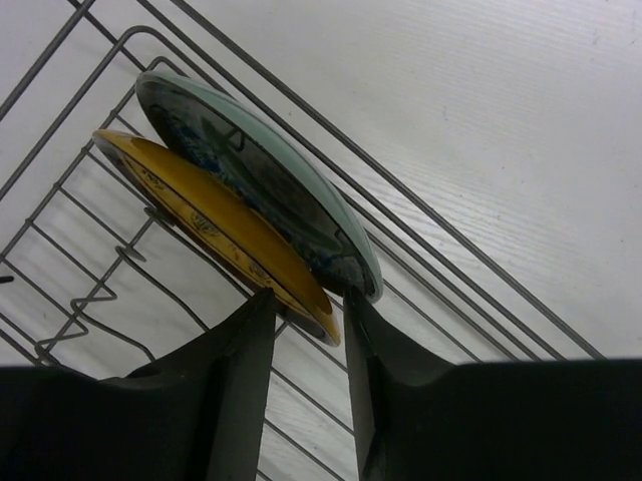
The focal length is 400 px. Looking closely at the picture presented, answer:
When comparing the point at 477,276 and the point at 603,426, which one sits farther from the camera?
the point at 477,276

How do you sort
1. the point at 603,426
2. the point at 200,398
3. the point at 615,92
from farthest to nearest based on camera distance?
the point at 615,92
the point at 200,398
the point at 603,426

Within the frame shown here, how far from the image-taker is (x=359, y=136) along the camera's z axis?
0.269m

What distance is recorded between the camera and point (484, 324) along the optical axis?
0.914 ft

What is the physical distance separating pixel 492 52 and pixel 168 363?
281 mm

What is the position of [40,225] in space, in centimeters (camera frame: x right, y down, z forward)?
(-19.8, -1.2, 27.5)

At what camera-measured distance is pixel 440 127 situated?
26.9 cm

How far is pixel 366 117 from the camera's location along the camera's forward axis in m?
0.268

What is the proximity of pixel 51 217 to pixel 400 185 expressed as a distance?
24.4 centimetres

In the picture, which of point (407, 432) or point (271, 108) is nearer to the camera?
point (407, 432)

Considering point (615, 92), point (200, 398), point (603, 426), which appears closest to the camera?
point (603, 426)

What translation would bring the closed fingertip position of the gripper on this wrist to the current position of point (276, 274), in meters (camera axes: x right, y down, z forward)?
(-0.012, -0.008, -0.004)

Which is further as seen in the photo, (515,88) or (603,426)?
(515,88)

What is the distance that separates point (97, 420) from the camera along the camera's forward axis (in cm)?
3.9

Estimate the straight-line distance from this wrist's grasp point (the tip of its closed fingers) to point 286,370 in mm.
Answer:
151

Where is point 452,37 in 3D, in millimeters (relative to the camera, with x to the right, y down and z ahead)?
(88, -139, 265)

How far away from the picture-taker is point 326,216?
0.148m

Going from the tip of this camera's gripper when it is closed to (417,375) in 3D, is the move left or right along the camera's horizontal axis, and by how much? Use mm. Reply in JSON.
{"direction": "right", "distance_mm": 21}

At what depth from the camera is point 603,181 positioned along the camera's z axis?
271 mm

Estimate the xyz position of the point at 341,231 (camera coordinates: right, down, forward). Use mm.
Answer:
(7, -4, 150)

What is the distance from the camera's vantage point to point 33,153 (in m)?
0.267

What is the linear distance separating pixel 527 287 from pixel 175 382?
271 mm

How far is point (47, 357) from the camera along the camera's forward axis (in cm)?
27.9

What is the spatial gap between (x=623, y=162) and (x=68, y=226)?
0.387 m

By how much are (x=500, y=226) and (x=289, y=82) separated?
175 millimetres

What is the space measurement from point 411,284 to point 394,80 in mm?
139

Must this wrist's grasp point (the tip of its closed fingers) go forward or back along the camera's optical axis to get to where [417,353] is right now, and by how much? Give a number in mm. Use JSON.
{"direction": "back", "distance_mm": 65}
